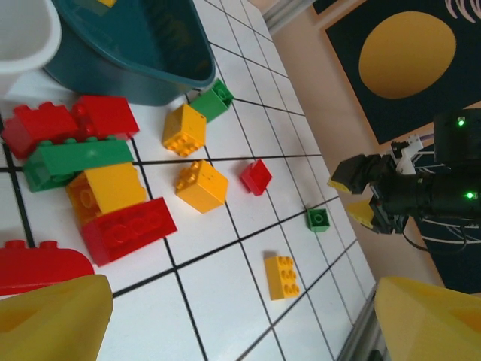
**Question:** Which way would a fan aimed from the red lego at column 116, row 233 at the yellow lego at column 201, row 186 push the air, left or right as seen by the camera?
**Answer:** Right.

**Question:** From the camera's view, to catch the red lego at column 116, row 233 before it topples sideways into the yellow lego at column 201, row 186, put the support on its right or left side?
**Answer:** Right.

